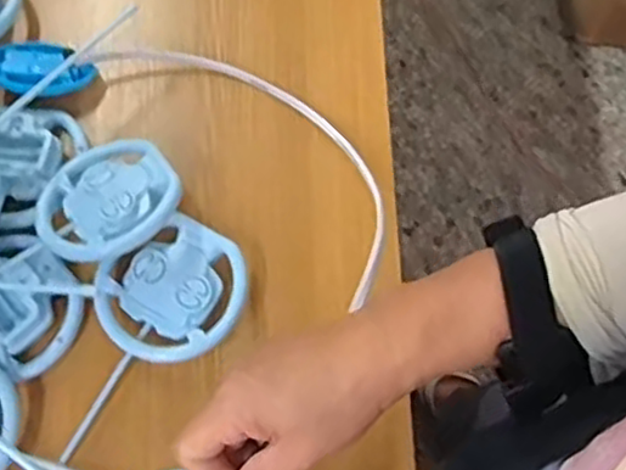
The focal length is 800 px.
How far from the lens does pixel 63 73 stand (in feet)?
2.021

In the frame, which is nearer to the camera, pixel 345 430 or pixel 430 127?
pixel 345 430

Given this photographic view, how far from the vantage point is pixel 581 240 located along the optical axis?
0.362m

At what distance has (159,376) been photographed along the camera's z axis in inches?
22.26

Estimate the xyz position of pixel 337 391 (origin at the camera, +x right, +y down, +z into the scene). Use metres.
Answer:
(0.011, 0.072, 0.371)

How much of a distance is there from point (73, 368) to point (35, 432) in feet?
0.158

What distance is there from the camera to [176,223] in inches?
22.57

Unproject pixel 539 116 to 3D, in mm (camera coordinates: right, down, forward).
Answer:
(402, -210, 1397)

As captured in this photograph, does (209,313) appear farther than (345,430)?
Yes

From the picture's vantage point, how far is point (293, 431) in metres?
0.372

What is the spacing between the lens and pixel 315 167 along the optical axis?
0.606m

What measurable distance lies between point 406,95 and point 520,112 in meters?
0.205

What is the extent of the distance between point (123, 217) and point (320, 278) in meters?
0.143

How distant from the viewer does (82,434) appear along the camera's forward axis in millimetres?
549

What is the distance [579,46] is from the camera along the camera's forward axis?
1.413 m

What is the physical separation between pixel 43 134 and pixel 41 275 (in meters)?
0.108

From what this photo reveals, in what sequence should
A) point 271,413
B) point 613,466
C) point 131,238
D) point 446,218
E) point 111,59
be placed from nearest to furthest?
point 613,466 < point 271,413 < point 131,238 < point 111,59 < point 446,218

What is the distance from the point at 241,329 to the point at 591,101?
1041 mm

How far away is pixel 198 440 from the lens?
0.382 m

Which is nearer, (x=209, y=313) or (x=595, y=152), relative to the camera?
(x=209, y=313)

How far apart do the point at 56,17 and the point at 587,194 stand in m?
0.989

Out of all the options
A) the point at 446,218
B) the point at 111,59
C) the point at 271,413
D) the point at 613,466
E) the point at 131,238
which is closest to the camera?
the point at 613,466

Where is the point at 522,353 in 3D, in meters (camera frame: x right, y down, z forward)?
(0.111, 0.063, 0.420)
